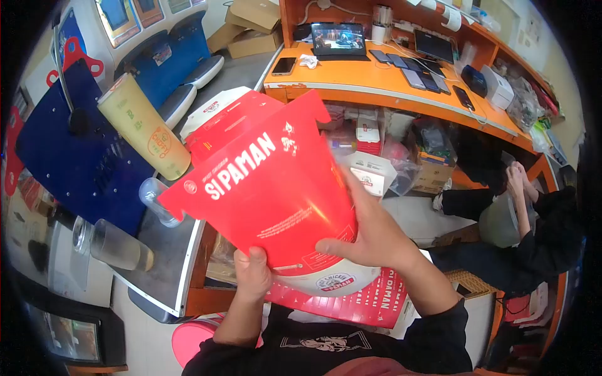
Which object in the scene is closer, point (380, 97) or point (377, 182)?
point (380, 97)

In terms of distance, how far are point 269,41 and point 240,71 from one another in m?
0.230

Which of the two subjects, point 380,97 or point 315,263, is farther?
point 380,97

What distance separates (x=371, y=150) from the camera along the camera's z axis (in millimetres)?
855

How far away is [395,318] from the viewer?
12.21 inches

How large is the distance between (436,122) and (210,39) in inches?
57.45

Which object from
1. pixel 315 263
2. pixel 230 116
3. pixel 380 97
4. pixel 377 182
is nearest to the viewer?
pixel 315 263

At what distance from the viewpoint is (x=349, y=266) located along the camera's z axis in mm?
292

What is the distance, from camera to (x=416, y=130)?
103.5 cm

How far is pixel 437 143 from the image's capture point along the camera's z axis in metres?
0.971

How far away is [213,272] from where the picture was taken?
64.4 centimetres

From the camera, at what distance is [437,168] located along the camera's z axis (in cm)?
89.6

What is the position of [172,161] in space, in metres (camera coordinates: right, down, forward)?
(-0.324, -0.065, 0.426)

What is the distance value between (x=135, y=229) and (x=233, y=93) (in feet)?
1.826

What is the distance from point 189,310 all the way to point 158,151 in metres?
0.378

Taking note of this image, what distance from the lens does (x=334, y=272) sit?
287 mm

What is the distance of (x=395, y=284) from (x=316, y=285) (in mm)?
193

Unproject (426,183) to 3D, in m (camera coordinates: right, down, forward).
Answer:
(0.784, -0.017, 0.978)

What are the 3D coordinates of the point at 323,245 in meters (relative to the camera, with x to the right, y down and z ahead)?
(0.034, 0.075, 0.241)

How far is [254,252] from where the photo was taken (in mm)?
240

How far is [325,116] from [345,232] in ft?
0.529

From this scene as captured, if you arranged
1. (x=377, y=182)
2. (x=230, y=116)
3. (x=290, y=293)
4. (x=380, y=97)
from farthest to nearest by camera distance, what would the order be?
(x=377, y=182) > (x=380, y=97) > (x=230, y=116) > (x=290, y=293)
